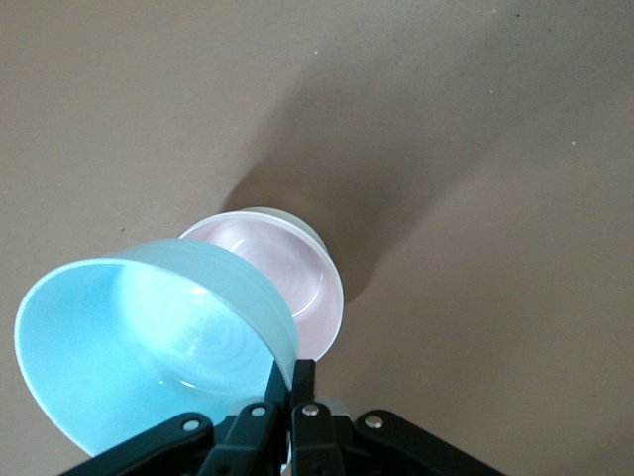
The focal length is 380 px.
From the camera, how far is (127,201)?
272 mm

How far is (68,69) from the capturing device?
24.4 centimetres

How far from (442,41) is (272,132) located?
115mm

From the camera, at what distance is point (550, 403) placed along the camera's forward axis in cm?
30.3

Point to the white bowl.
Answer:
(298, 226)

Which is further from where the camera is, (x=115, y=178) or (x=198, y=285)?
(x=115, y=178)

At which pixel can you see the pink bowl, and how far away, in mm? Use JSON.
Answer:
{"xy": [292, 279], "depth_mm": 267}

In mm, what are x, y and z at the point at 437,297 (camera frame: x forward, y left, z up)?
(281, -87, -42)

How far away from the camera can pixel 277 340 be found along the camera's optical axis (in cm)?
13.9

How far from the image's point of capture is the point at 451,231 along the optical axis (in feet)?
0.863

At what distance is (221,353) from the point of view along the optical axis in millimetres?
192

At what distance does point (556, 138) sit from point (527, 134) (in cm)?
1.8

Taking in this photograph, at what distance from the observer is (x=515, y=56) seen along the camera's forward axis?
0.220 m

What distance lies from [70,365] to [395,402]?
0.243 meters

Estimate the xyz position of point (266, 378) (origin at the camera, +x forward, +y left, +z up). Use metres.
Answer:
(0.192, 0.026, -0.069)

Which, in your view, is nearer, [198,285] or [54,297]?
[198,285]

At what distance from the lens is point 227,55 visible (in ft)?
0.776

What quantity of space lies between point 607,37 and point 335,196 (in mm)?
179

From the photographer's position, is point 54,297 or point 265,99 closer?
point 54,297
